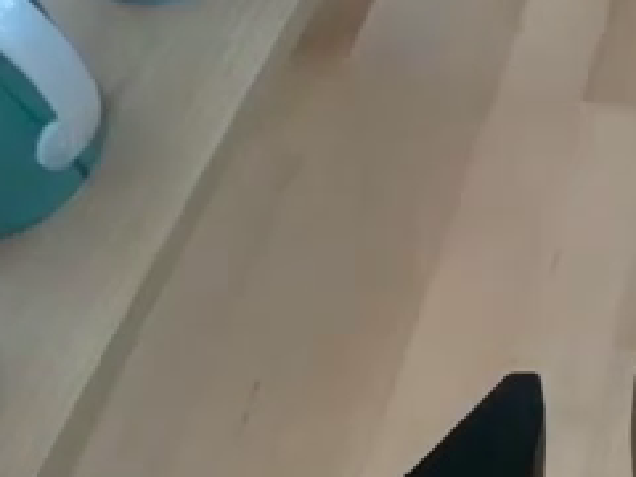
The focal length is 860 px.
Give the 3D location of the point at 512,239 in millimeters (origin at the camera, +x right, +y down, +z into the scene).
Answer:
(98, 1, 421)

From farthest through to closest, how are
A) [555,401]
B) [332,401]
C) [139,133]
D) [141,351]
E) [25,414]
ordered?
1. [141,351]
2. [332,401]
3. [555,401]
4. [139,133]
5. [25,414]

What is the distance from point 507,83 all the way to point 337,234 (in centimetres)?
12.6

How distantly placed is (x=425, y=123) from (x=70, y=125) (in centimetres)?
23.9

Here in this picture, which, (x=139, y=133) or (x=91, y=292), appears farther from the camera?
(x=139, y=133)

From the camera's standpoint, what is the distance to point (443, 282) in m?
0.422

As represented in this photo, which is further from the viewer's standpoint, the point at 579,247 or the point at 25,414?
the point at 579,247

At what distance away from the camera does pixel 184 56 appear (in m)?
0.334

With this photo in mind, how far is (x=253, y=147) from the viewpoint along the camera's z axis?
1.638 feet

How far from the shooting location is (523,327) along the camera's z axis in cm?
39.8

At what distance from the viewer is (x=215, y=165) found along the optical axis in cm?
31.3

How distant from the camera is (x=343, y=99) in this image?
19.53 inches

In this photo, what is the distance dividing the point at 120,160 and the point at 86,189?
1.5 centimetres

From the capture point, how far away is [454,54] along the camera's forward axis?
0.487m

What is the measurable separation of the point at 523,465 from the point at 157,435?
37.6 cm

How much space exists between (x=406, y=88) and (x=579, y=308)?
0.546 feet

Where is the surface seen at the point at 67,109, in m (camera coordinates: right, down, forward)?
(-0.069, -0.036, 0.265)

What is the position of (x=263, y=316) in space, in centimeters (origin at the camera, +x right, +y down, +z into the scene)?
(-2.5, 4.0, 44.6)

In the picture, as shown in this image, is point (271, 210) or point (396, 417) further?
point (271, 210)

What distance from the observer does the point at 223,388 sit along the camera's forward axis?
0.434m

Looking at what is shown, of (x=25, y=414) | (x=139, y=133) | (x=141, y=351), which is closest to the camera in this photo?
(x=25, y=414)

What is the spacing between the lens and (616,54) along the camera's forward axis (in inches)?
17.84

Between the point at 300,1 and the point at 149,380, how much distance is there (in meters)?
0.211
